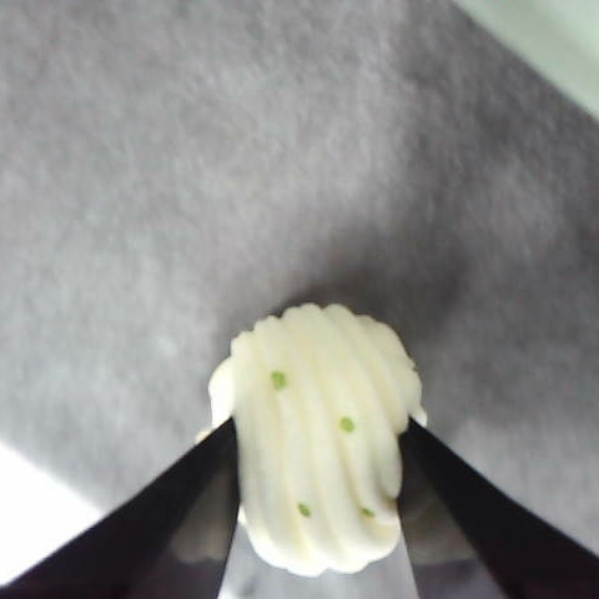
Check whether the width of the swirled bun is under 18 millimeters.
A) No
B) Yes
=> A)
